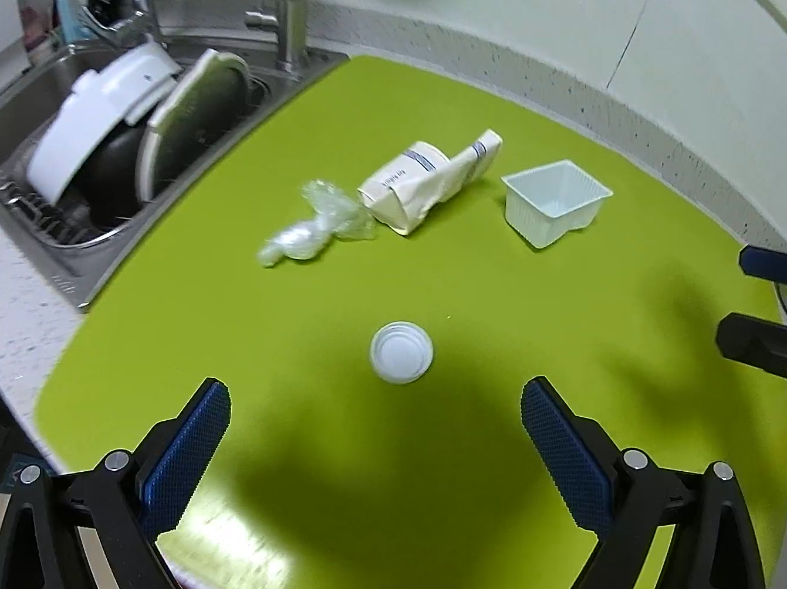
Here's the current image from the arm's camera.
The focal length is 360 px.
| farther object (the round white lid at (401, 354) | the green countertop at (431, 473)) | the round white lid |
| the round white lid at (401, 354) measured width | 1.4 inches |
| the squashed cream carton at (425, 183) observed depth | 8.0 inches |
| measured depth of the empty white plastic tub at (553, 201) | 10.6 inches |
